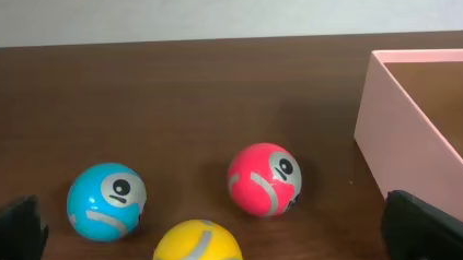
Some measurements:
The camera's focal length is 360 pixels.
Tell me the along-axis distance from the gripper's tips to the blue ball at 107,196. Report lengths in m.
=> Estimated 0.120 m.
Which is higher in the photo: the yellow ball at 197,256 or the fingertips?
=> The fingertips are higher in the photo.
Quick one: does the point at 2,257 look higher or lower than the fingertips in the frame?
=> In the frame, the point at 2,257 appears lower than the fingertips.
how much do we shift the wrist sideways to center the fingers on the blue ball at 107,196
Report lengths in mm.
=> 77 mm left to line up with the blue ball at 107,196.
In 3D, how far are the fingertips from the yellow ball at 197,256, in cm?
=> It measures 13.1 cm.
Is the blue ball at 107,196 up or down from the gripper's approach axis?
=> In the gripper's own frame, pointing straight at the blue ball at 107,196 requires the gripper to move down.
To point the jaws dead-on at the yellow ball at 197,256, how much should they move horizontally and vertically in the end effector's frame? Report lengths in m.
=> The alignment correction needed for the yellow ball at 197,256 in the gripper's frame is 0.011 m left and 0.109 m down.
